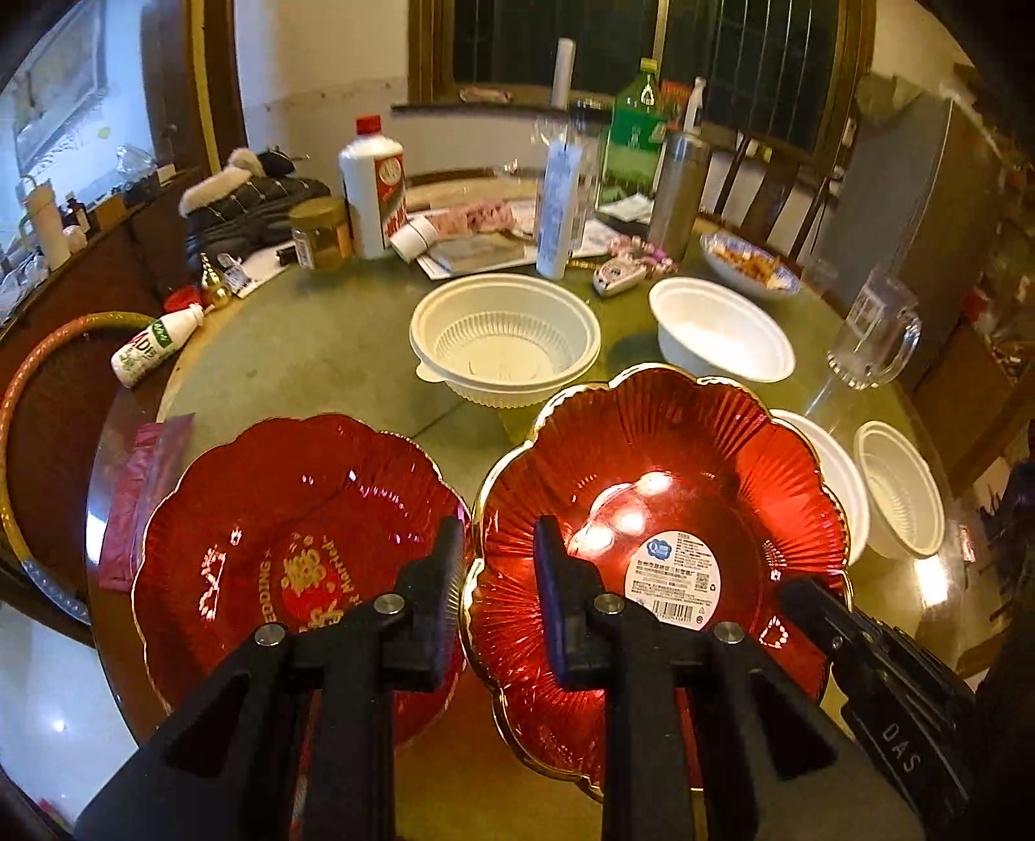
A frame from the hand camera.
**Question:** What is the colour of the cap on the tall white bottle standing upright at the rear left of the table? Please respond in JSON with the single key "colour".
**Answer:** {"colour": "red"}

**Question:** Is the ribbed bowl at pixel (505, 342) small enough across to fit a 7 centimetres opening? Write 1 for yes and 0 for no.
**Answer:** 0

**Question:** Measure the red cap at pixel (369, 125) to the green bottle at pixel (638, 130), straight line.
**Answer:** Best guess: 47.5 centimetres.

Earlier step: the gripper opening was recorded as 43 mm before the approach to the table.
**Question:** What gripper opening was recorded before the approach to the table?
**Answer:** The recorded gripper opening was 43 mm.

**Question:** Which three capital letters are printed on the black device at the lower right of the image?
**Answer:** The letters DAS

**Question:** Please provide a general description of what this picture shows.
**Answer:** The picture shows a black two-jawed gripper above a round table that holds scalloped dishes, plastic bowls, bottles, a glass mug and assorted household items.

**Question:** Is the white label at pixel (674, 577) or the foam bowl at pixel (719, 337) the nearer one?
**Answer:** I'd say the white label.

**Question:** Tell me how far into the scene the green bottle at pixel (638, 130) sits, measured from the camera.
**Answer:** It's roughly 53.5 centimetres from the lens.

